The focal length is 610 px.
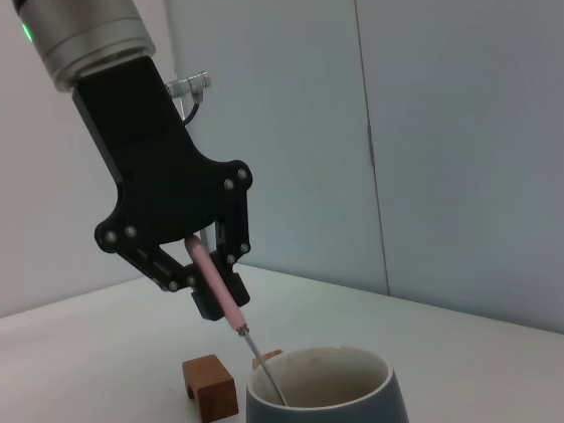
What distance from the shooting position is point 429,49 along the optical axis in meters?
0.60

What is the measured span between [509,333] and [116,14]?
45.5 cm

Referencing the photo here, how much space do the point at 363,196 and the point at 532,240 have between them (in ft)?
0.71

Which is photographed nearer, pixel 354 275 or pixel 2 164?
pixel 354 275

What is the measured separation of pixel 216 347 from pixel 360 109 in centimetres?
31.0

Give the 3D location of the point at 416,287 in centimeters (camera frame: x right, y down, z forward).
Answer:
(15.3, 8.7, 68.9)

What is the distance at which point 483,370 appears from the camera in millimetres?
507

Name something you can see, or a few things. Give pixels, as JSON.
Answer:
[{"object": "spoon", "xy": [218, 290]}]

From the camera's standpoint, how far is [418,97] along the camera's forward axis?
628 millimetres

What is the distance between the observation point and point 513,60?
537mm

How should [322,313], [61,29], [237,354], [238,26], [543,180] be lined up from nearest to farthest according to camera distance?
1. [61,29]
2. [543,180]
3. [237,354]
4. [322,313]
5. [238,26]

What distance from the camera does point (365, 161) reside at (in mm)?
710

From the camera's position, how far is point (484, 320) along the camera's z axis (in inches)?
24.23

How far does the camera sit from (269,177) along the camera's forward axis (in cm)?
86.9

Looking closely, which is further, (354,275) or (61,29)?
(354,275)

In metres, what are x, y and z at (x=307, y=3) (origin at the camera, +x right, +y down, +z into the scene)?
(0.030, -0.248, 0.731)

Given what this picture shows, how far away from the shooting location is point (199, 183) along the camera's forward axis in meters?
0.32

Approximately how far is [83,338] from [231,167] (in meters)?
0.48
